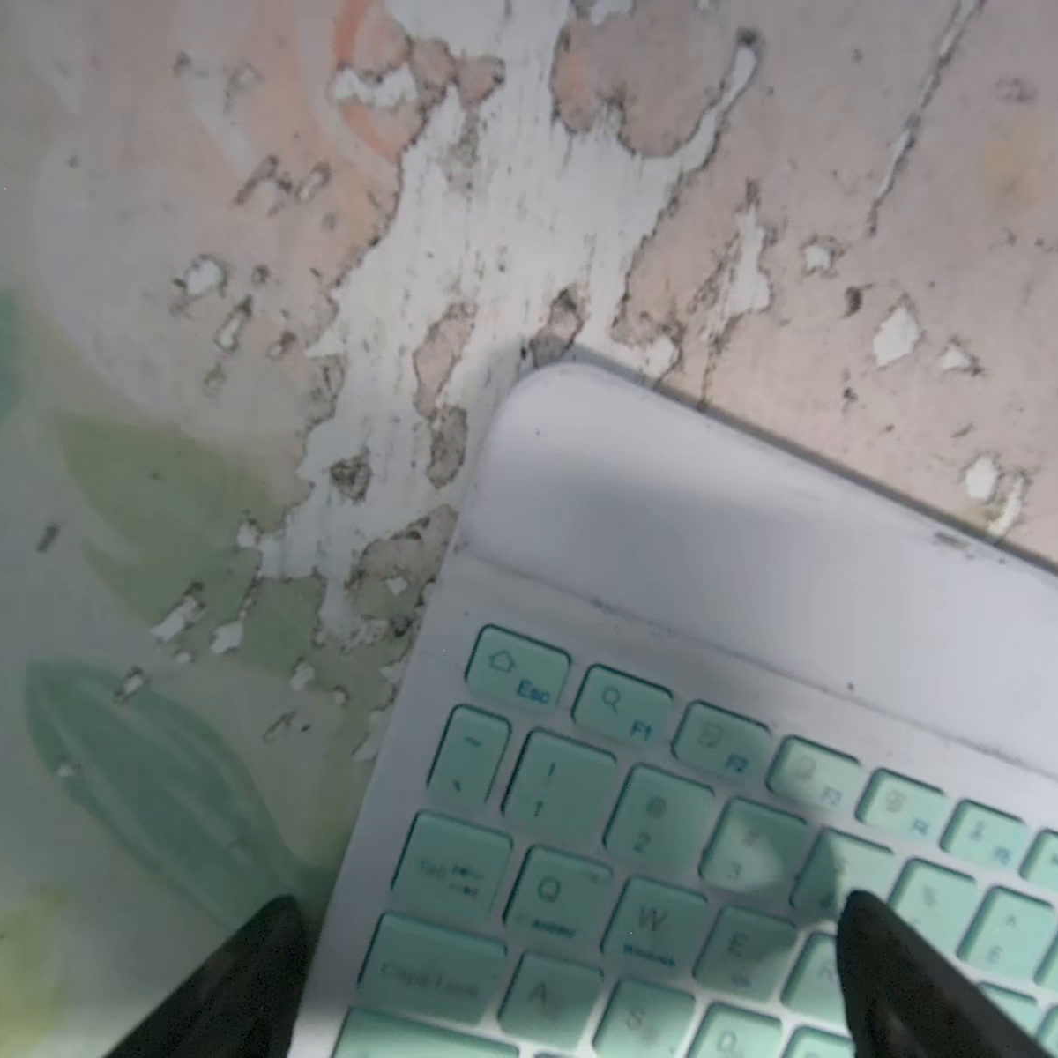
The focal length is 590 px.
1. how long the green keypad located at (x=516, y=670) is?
It comes to about 0.014 metres.
